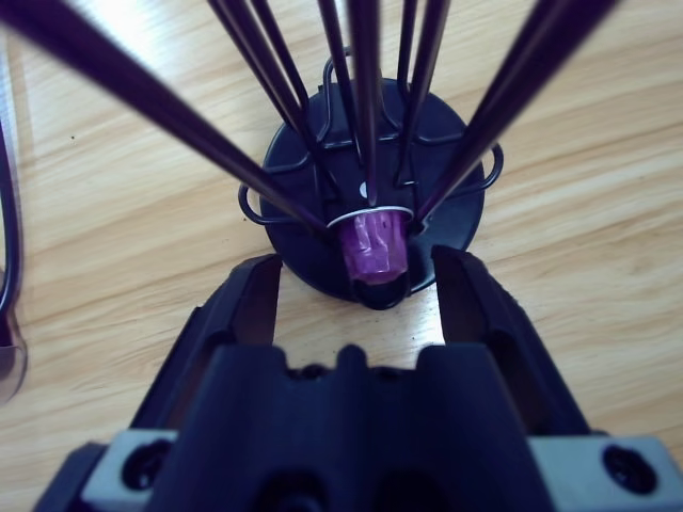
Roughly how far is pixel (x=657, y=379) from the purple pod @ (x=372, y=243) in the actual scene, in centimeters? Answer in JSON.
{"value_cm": 15.8}
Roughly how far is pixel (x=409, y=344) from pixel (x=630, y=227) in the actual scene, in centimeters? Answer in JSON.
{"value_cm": 12.2}
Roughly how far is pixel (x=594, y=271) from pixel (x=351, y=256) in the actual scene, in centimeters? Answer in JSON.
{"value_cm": 12.3}
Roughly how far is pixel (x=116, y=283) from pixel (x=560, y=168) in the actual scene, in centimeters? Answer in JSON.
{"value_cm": 24.3}
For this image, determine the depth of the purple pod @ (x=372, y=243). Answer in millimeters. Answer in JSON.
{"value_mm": 121}
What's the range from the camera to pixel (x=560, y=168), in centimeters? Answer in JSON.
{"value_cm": 15.6}
